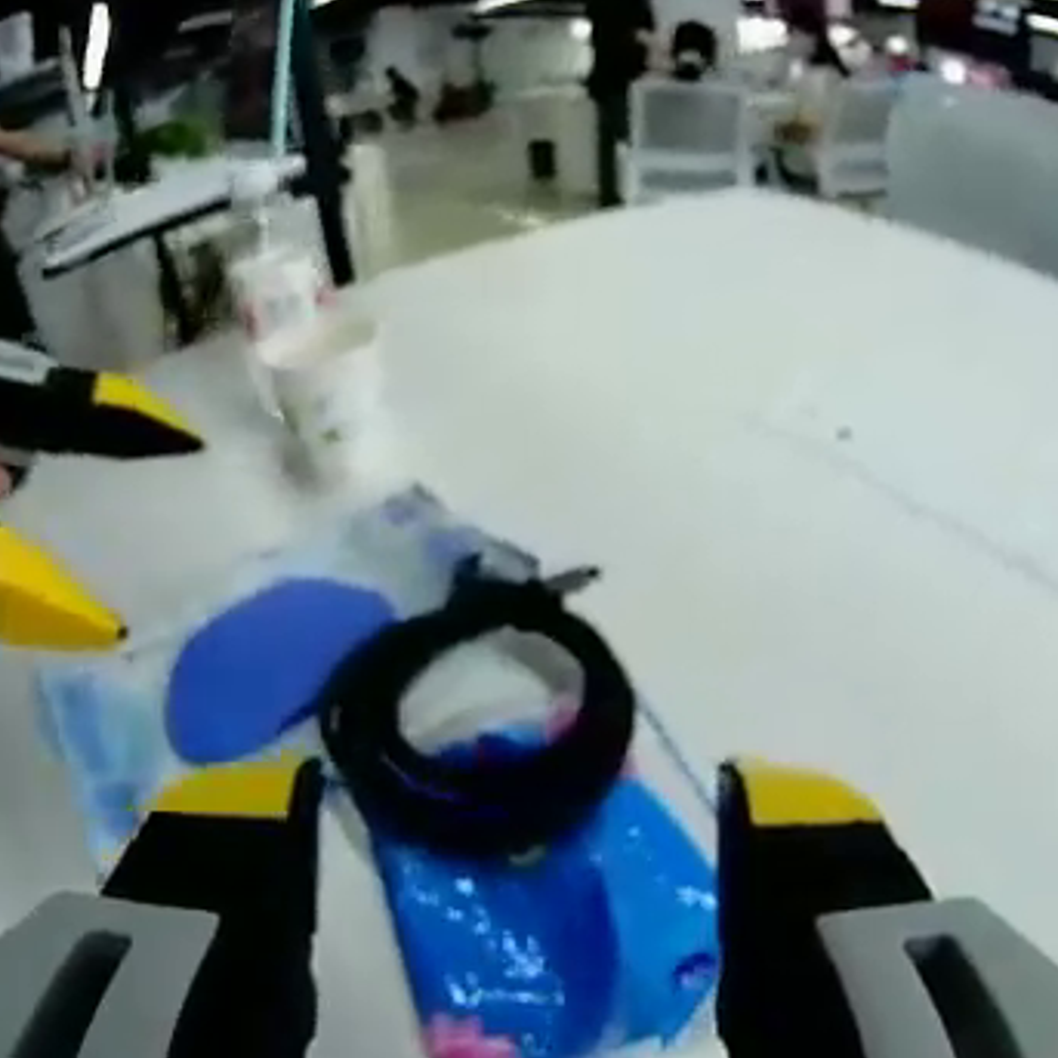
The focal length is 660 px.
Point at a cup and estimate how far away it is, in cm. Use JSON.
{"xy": [325, 365], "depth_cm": 31.6}
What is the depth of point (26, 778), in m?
0.207
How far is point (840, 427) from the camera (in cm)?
36.3
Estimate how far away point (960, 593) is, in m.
0.245
